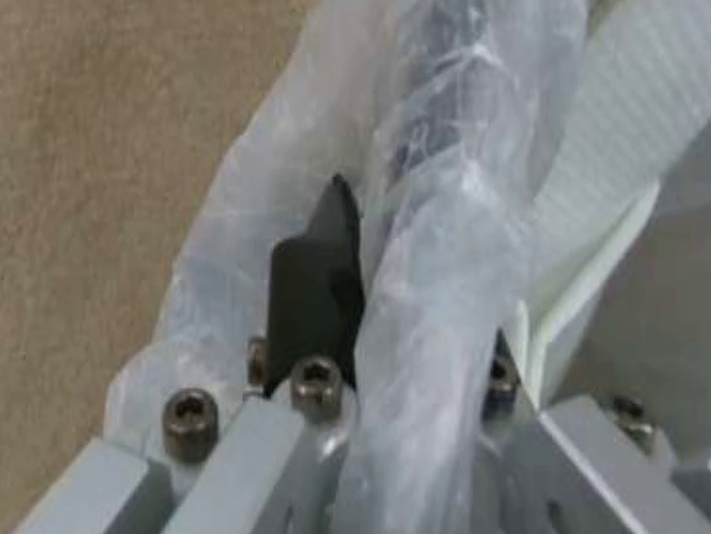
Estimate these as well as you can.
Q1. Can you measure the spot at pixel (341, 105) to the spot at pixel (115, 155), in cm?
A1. 29.0

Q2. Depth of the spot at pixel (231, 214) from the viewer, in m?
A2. 0.148

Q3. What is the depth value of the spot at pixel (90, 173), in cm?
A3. 38.4

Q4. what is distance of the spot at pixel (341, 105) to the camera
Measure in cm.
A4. 14.3

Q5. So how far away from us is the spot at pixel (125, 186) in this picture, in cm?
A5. 38.7

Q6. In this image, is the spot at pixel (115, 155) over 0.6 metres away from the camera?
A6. No.

